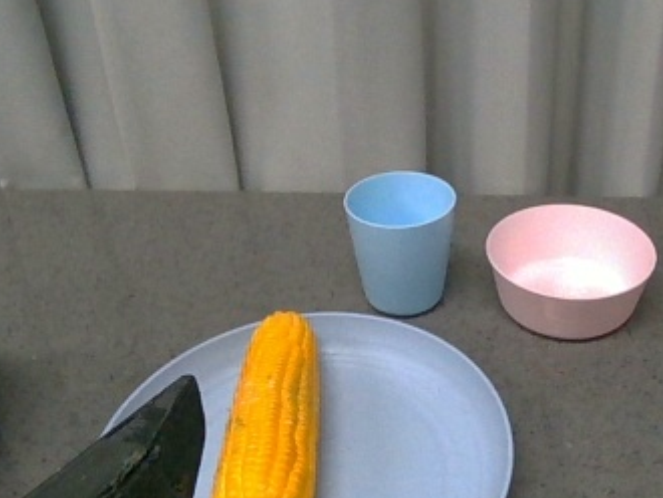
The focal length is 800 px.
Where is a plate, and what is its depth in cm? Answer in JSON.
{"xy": [416, 436], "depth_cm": 46.3}
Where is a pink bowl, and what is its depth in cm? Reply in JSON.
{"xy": [573, 266], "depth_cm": 61.5}
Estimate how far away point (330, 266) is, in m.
0.627
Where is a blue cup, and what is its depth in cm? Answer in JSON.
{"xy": [402, 207], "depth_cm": 58.9}
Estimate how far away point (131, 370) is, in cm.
52.5
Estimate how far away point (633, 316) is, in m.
0.570
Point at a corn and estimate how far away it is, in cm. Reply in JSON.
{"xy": [264, 486], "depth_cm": 37.9}
